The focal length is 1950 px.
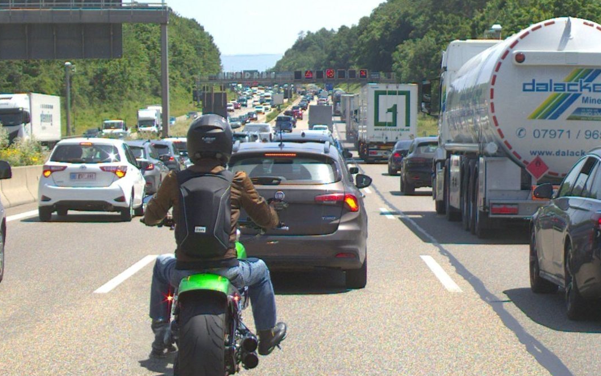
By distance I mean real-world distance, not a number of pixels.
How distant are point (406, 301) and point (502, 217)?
1117cm

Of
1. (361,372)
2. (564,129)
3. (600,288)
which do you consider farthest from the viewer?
(564,129)

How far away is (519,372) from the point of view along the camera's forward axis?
1287cm

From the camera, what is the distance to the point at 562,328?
15890 millimetres

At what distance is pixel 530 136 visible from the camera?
28.9m

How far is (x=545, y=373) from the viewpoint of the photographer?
508 inches

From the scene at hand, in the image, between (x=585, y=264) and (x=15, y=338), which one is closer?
(x=15, y=338)

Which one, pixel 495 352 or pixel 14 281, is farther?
pixel 14 281

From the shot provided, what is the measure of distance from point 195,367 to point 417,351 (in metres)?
4.01

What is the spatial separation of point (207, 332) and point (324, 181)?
8559mm

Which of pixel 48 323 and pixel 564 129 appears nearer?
pixel 48 323

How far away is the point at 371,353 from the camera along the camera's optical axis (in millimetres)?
14010

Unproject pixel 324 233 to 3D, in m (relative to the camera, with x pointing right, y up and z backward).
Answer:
(0.24, -0.44, -18.98)

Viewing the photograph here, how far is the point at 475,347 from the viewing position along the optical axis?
14462 mm

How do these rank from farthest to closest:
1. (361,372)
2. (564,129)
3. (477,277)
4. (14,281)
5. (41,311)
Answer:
(564,129) → (477,277) → (14,281) → (41,311) → (361,372)

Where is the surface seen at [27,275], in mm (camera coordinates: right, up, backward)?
(-2998, -949, -21439)

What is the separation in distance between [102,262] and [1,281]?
12.3 feet

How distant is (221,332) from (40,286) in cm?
975

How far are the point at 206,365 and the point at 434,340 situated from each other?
4.69m

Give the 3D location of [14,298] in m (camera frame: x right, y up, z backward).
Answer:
(-2.67, -1.03, -18.25)

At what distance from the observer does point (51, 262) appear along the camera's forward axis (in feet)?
77.1

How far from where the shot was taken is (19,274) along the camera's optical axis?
21.8 meters

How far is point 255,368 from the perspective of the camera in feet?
36.8
